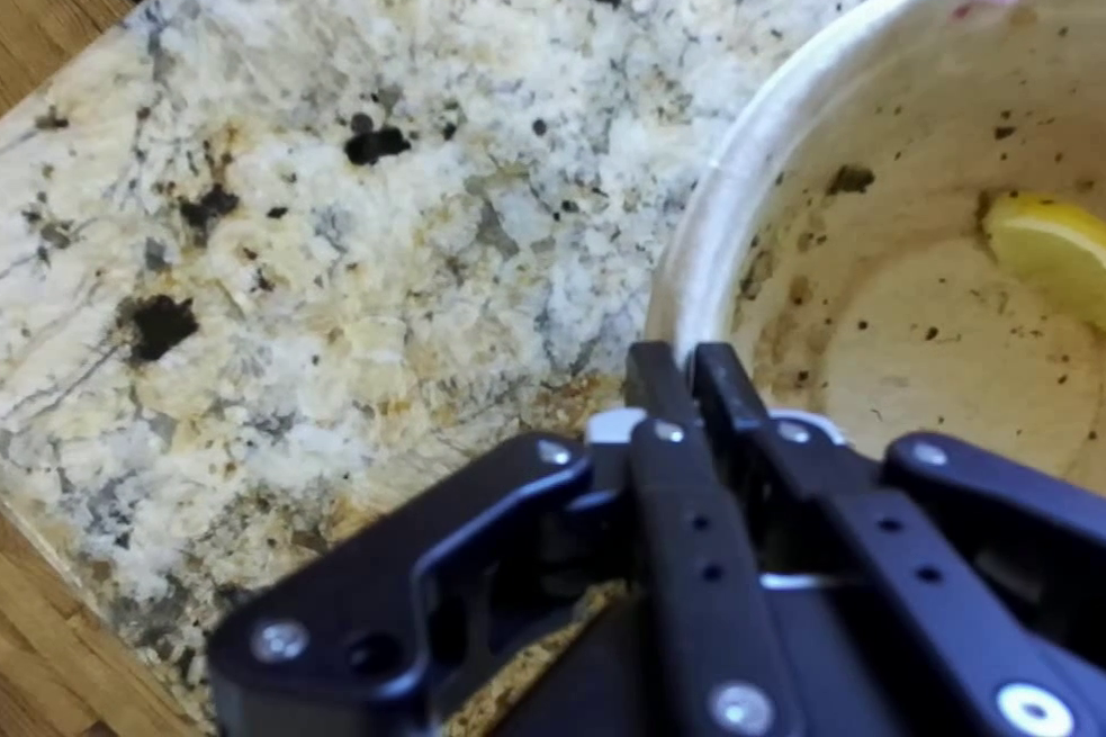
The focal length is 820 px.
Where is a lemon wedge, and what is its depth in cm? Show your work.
Location: (1077, 264)
Edge pixels: (1053, 300), (1105, 221)
Size in pixels = sqrt((1105 - 1053)^2 + (300 - 221)^2) = 95 px
Actual size ≈ 2.5 cm
Distance = focal length * actual size / size in pixels = 820 * 2.5 / 95 = 21.6 cm
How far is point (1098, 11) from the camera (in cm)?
17.4
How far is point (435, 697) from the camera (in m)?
0.090
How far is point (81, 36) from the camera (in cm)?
110.1
